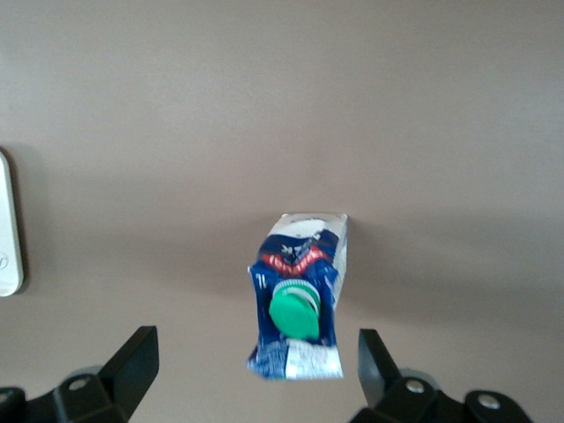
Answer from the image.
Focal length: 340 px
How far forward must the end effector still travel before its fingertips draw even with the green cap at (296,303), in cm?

approx. 3.9 cm

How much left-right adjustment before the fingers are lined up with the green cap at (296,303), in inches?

0.7 in right

